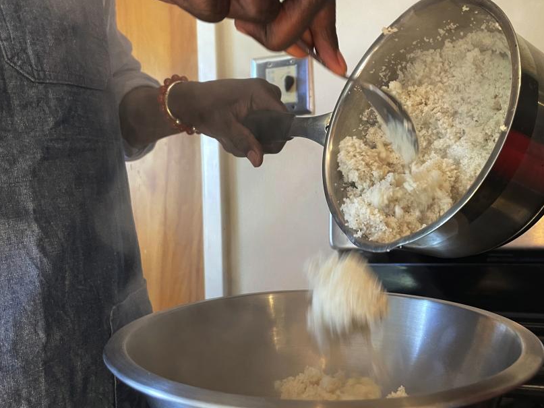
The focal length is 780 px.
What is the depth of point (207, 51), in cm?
103.8
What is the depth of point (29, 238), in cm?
68.7
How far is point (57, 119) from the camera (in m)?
0.721
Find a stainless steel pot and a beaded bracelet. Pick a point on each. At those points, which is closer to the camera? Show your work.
Stainless steel pot: pixel (510, 158), depth ≈ 59.1 cm
Beaded bracelet: pixel (168, 110), depth ≈ 81.9 cm
Compare the depths: 59.1 < 81.9
Closer to the camera: stainless steel pot
